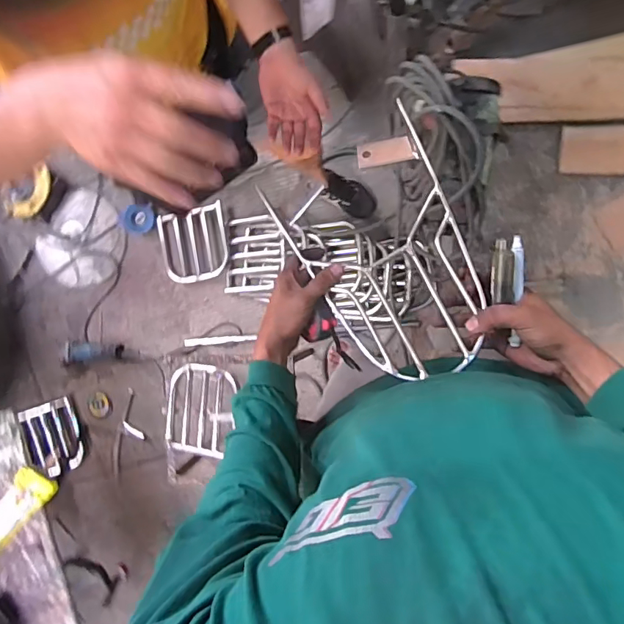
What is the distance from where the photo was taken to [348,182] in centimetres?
153.5

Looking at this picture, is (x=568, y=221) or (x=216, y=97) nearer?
(x=216, y=97)

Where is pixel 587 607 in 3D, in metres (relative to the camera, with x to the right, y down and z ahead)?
(0.114, 0.123, 0.199)

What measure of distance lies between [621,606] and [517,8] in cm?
173.5

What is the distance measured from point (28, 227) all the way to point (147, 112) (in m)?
1.636

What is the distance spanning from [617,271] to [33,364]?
199.9cm

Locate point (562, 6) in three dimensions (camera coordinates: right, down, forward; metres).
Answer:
(0.758, -0.924, 1.452)

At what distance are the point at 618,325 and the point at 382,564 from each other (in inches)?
59.85

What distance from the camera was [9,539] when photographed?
4.162 feet

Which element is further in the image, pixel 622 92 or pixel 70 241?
pixel 70 241

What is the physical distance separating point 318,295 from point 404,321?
0.937 m

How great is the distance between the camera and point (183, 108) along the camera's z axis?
0.359 metres

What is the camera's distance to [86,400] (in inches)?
68.05

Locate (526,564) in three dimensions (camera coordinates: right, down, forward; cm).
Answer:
(10.0, 11.7, 22.3)

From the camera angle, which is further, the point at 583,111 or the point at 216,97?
the point at 583,111

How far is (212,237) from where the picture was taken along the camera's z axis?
163.7 cm

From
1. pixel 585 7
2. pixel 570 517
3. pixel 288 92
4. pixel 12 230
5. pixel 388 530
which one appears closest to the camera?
pixel 570 517

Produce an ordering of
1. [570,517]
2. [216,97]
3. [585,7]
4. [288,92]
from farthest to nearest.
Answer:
1. [585,7]
2. [288,92]
3. [216,97]
4. [570,517]

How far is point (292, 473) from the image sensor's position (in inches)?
21.65

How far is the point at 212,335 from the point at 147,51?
1125 millimetres

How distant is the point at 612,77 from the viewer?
1437mm

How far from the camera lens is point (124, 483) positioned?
5.702 feet

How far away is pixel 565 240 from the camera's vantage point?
4.884 feet
